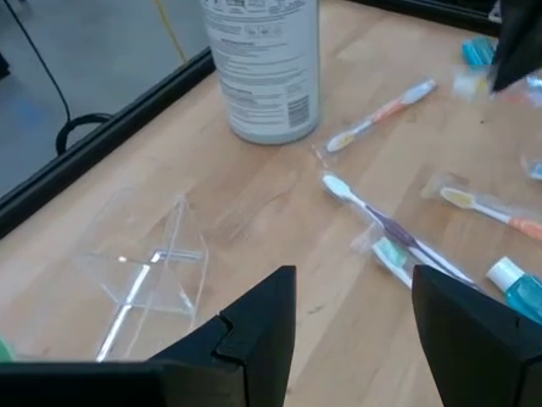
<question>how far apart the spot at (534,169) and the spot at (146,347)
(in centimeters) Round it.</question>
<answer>Roughly 39 centimeters.</answer>
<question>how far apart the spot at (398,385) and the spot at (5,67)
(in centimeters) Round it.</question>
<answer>Roughly 260 centimeters.</answer>
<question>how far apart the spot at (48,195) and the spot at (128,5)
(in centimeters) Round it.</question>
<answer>Roughly 263 centimeters.</answer>
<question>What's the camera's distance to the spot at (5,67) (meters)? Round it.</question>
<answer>That's 2.24 meters.</answer>
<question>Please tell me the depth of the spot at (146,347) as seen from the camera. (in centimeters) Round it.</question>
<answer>Roughly 31 centimeters.</answer>
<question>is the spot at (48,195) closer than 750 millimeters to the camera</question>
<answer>yes</answer>
